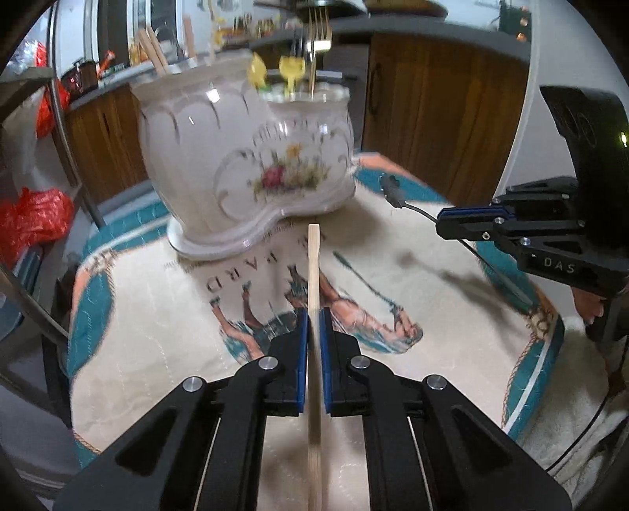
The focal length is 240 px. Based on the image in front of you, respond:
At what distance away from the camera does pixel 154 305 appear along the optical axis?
0.523 ft

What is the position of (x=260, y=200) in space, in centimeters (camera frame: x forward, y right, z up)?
(17.7, -3.8, 4.3)

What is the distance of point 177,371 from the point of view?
0.13 m

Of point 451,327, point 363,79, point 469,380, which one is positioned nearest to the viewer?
point 469,380

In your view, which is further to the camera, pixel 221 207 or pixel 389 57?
pixel 389 57

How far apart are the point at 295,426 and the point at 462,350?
121 millimetres

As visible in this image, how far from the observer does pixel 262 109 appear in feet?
0.45

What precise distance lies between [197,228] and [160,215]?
98mm

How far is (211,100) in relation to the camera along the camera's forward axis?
0.341ft

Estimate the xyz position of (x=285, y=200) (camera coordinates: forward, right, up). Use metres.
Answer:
(0.197, -0.022, 0.048)

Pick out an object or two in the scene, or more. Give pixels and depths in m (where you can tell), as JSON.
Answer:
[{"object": "white floral two-part holder", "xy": [244, 168], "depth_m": 0.141}, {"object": "fork", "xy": [318, 35]}, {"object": "horse-print cloth", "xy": [157, 353], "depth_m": 0.132}, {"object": "wooden chopstick", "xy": [313, 267]}]

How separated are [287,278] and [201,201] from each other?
84 millimetres

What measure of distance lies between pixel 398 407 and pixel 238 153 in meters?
0.15

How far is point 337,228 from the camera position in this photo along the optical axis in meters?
0.22

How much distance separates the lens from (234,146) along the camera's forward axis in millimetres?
127

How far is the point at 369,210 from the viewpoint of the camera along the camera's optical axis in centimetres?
24.5

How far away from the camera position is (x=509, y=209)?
0.417 ft

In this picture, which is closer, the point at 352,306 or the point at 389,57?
the point at 352,306
